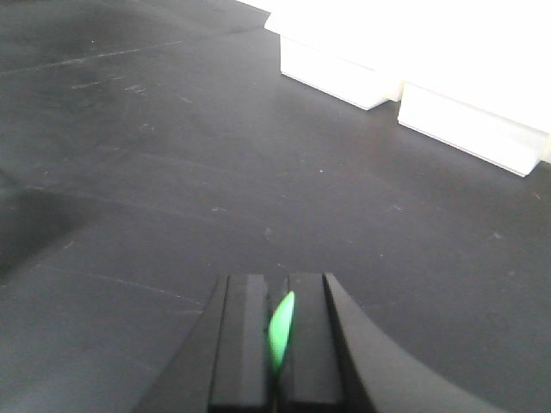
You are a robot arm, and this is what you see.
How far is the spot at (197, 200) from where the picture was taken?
about 298 millimetres
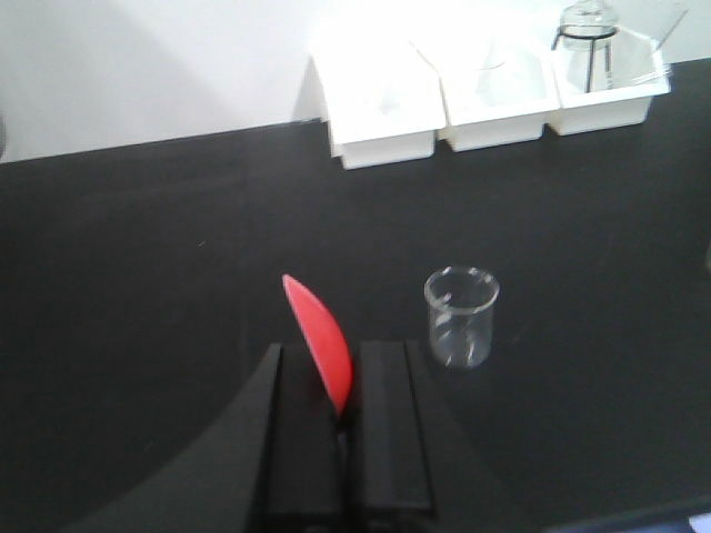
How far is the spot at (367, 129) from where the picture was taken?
about 724 millimetres
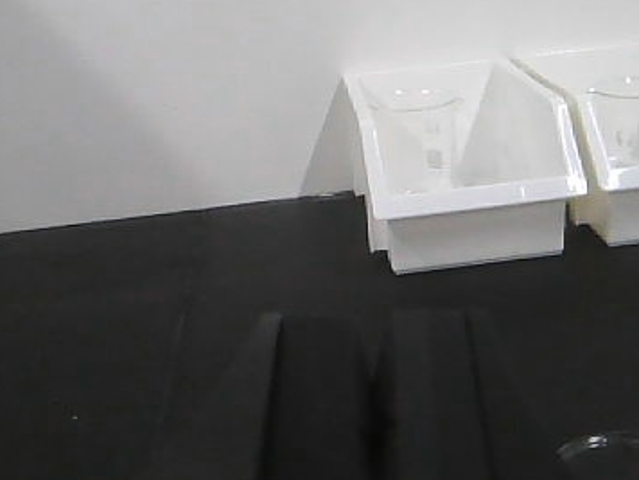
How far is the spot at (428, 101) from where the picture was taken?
about 779 millimetres
